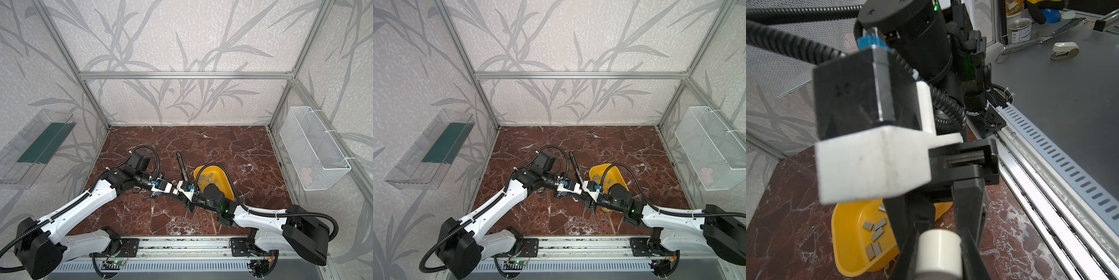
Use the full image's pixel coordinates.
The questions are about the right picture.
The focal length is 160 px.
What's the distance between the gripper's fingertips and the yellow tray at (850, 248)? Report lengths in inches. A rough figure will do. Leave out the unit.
12
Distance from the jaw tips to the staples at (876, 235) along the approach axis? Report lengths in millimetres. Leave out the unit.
165
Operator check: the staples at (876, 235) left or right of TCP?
left
